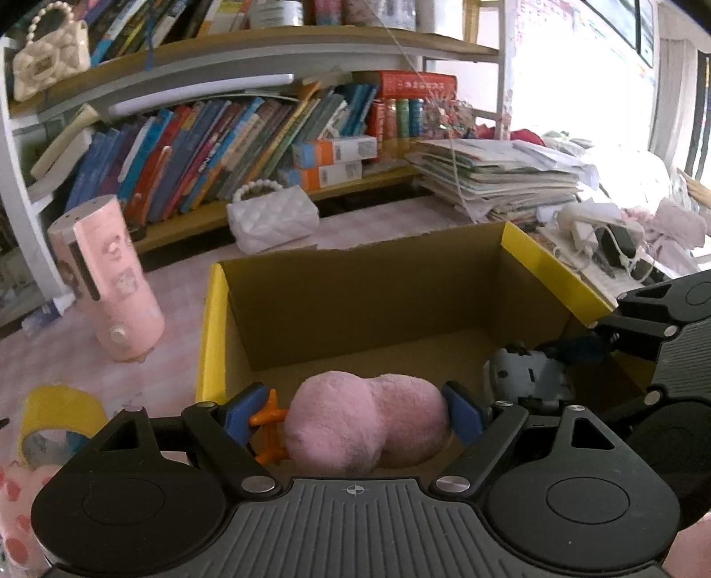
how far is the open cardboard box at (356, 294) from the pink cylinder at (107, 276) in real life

23.3cm

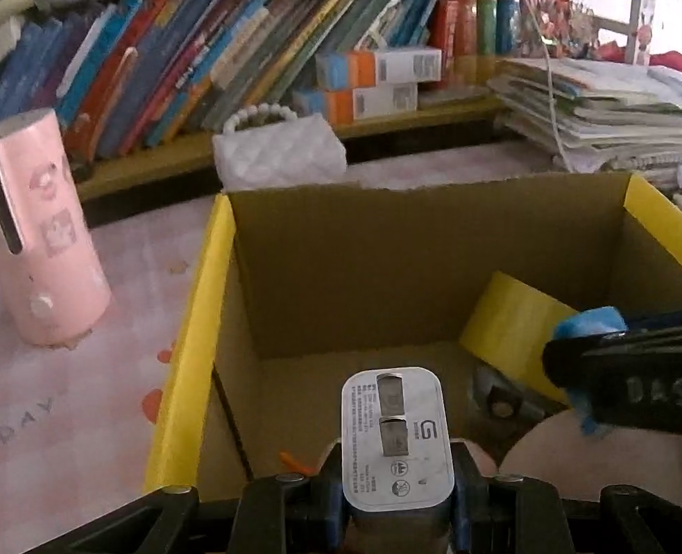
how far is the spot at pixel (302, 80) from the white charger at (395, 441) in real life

56.6cm

